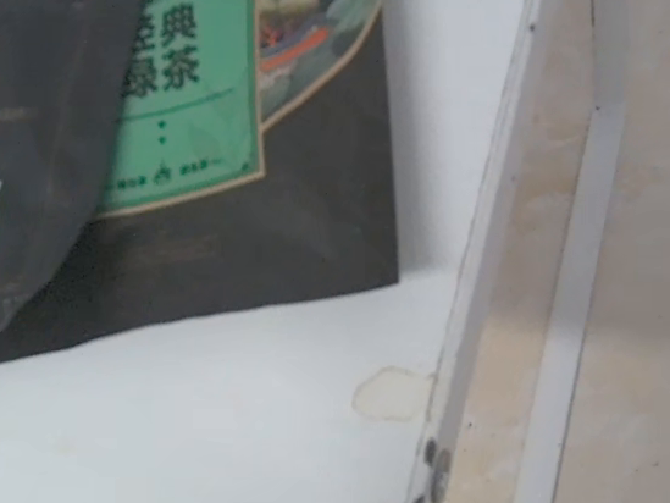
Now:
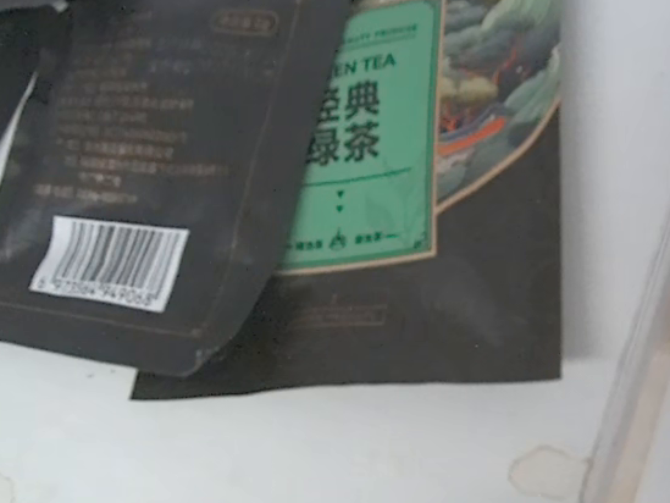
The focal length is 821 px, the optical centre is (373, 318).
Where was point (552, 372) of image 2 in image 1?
moved
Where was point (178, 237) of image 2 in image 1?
moved
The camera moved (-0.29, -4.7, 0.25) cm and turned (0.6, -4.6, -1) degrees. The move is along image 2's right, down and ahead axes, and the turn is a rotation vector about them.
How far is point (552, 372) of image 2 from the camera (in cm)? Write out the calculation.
In image 1: it moved, so can't triangulate
Depth by eye ≈ 12.3 cm
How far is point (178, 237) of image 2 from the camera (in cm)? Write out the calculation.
In image 1: it moved, so can't triangulate
Depth by eye ≈ 15.6 cm
